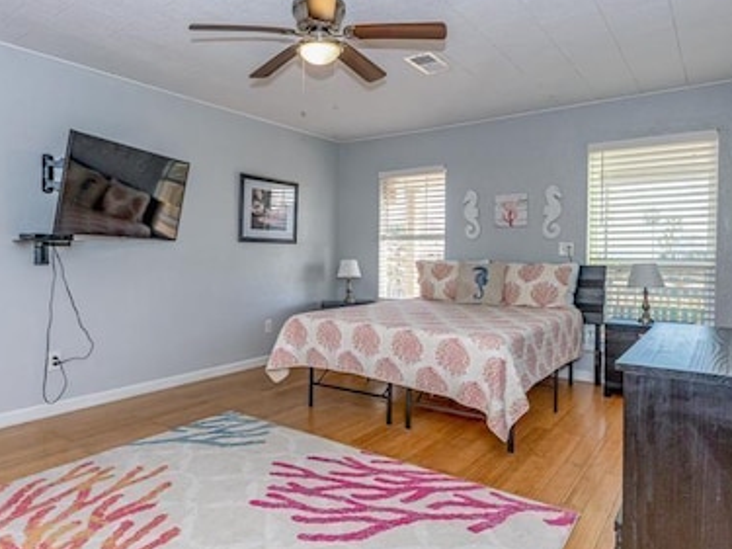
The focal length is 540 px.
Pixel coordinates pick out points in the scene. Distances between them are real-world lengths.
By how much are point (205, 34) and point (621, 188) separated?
3640 mm

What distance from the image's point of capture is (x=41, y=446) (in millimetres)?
3139

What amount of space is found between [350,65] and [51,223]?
97.0 inches

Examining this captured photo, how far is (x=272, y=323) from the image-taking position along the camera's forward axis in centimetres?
557

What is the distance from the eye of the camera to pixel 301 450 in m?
3.17

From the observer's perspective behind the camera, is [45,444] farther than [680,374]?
Yes

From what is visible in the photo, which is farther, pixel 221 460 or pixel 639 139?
pixel 639 139

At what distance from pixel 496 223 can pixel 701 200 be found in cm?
168

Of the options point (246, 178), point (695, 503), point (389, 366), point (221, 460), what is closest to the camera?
point (695, 503)

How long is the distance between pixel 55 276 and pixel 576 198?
436cm

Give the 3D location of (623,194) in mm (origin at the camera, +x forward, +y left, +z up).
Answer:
(4771, -2230, 704)

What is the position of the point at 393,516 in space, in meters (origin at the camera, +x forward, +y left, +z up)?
(2.40, -0.11, -1.06)

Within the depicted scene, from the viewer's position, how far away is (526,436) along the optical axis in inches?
137

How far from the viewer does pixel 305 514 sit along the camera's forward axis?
2.40 metres

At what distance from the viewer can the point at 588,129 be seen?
4870mm

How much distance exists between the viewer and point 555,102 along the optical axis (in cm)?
484

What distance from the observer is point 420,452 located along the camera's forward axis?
321cm

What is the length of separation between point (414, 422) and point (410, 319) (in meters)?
0.71

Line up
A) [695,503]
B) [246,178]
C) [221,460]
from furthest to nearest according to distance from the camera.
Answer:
1. [246,178]
2. [221,460]
3. [695,503]

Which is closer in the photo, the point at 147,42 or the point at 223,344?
the point at 147,42

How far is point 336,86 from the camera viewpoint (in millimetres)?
4287

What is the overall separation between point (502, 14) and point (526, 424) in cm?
259

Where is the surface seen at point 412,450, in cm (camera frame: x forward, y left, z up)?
(323, -27, -104)
